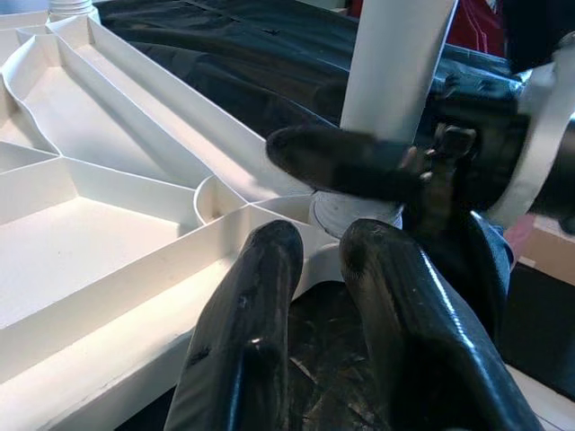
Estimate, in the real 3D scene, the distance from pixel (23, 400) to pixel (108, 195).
Roughly 10 centimeters.
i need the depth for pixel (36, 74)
Roughly 31 centimeters.
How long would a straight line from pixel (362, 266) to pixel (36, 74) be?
Roughly 36 centimeters.
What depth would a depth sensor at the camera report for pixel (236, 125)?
Roughly 24 centimeters.
